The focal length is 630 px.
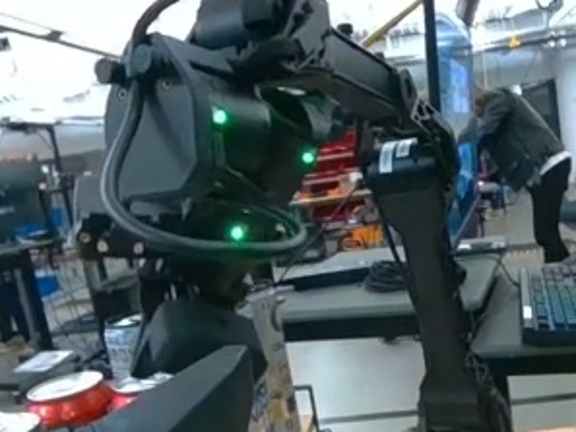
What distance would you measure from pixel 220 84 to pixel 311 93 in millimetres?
88

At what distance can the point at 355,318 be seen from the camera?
3.504ft

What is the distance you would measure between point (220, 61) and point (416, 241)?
0.322 metres

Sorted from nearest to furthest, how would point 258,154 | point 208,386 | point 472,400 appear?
1. point 208,386
2. point 258,154
3. point 472,400

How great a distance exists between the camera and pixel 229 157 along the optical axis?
31.7 cm

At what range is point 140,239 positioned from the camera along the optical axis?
33.8cm

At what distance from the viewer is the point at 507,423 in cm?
65.0

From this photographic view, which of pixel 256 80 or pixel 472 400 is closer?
pixel 256 80

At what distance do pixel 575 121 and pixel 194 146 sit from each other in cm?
528.3

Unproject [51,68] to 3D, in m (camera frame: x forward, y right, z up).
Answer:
(5.083, -1.753, 1.097)

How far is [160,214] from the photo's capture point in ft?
1.167

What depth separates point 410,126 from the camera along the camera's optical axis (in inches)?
21.25

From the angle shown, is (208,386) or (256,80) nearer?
(208,386)

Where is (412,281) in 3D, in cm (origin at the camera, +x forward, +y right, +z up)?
(61.2, 12.4, -6.6)

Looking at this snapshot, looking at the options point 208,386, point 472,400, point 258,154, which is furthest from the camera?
point 472,400

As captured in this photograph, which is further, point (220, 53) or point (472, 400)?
point (472, 400)

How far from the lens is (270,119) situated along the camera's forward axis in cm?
34.5

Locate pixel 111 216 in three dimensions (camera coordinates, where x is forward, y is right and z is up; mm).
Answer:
(324, -85, -1)

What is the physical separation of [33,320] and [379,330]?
377.4 cm

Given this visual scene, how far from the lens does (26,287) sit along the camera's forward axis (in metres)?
4.236

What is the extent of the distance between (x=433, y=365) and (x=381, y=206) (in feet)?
0.585

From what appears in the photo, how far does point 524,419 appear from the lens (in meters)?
2.402

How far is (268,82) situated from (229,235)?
8.9 centimetres
